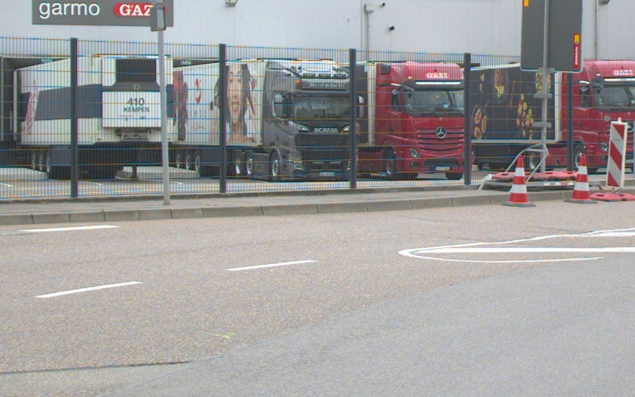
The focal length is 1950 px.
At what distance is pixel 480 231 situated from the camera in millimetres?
23717

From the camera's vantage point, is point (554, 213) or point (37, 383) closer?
point (37, 383)

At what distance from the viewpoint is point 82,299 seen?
15.2 m

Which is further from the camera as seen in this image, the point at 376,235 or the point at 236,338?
the point at 376,235

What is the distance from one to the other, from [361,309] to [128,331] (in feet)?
8.01

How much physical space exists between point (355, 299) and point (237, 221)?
8.07 metres

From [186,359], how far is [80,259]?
6.51 metres

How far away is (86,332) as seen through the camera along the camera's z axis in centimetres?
1329

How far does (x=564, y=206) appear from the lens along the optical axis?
28.8 m

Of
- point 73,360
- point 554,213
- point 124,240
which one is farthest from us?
point 554,213

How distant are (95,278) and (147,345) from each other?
4187 millimetres

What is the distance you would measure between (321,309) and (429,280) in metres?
2.88

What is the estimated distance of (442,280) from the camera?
58.3 ft

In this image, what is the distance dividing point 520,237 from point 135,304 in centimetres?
903

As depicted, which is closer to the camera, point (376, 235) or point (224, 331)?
point (224, 331)

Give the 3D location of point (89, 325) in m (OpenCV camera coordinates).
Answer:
(-1.60, 0.88, 13.75)

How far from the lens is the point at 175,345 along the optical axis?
42.0ft

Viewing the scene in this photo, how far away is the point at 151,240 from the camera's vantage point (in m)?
21.1

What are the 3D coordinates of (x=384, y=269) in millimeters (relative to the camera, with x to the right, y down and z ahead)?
(635, 671, 18487)

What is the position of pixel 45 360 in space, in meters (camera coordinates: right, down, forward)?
(-1.65, 0.97, 11.88)

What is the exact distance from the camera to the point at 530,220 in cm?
2597

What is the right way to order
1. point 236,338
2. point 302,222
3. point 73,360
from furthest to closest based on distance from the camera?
point 302,222, point 236,338, point 73,360

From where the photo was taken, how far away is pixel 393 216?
25.8 m
